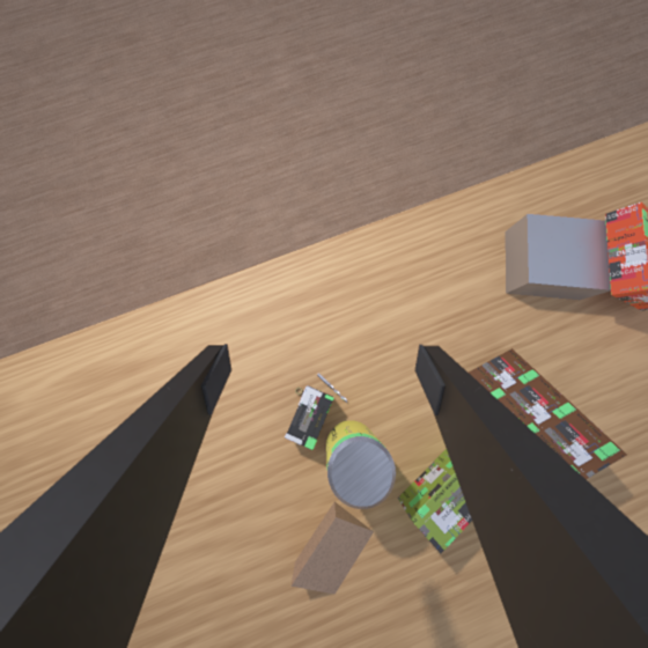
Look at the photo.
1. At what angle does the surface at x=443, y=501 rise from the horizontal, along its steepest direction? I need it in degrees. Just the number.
0
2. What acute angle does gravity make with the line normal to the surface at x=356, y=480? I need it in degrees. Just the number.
0
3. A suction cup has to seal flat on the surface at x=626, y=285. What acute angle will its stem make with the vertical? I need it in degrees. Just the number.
59
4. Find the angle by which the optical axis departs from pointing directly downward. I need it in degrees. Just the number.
10
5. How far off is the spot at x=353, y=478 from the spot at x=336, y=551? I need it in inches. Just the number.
5.8
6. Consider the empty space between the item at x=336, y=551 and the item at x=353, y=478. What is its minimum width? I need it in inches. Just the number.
1.6
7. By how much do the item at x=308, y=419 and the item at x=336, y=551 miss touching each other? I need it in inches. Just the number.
3.0
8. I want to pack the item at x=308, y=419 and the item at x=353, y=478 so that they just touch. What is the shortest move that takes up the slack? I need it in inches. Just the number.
0.6
